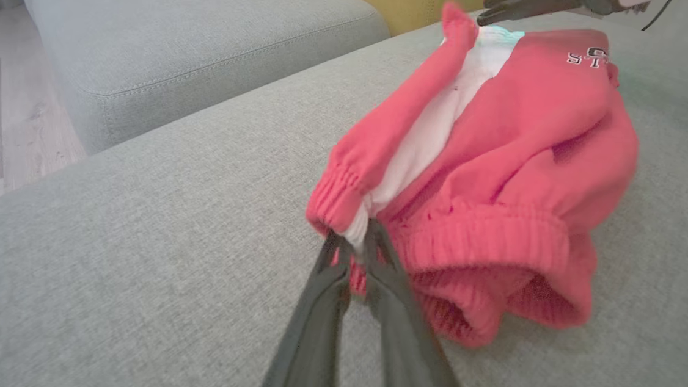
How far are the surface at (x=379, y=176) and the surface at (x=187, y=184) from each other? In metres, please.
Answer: 0.131 m
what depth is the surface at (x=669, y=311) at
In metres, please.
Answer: 0.115 m
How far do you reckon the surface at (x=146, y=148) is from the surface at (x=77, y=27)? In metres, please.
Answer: 0.501 m
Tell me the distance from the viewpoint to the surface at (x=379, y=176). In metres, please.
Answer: 0.107 m
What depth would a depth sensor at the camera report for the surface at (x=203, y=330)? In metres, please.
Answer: 0.118 m
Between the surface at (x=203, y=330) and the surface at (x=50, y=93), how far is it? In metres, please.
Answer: 1.493 m
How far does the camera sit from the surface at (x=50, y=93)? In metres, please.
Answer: 1.105 m
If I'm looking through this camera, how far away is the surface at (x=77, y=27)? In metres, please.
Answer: 0.513 m
